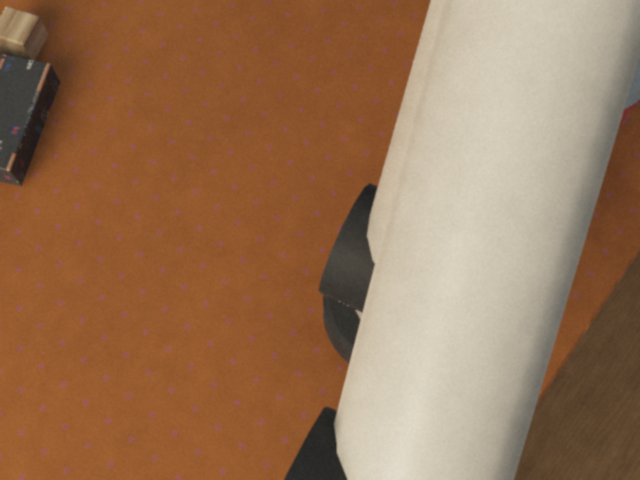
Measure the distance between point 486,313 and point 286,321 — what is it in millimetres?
368

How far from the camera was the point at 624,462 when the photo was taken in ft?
3.780

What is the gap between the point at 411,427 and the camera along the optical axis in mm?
220

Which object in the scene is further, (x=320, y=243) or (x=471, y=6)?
(x=320, y=243)

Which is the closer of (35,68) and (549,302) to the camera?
(549,302)

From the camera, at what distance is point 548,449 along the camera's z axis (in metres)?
1.157

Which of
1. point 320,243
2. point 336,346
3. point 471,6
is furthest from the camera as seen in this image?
point 320,243

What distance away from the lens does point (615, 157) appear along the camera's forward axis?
61.9 centimetres

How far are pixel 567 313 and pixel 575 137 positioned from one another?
0.391m

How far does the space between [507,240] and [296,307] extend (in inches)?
14.78

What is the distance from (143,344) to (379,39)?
0.283 meters

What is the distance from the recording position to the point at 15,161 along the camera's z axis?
58.8cm

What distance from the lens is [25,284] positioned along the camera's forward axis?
0.582 m

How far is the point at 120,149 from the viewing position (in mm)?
618

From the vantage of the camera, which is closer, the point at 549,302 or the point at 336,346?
the point at 549,302

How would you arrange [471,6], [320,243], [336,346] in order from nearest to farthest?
[471,6], [336,346], [320,243]

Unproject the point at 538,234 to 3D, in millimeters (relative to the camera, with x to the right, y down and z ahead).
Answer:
(53, -1, 211)

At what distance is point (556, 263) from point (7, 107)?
481 millimetres

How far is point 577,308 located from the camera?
0.579 m

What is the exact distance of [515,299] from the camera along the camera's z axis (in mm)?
213

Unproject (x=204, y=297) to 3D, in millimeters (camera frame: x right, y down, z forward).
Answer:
(-77, 38, 580)

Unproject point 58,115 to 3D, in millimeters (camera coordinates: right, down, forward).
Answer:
(-188, -90, 627)

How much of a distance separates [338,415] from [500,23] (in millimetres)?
114
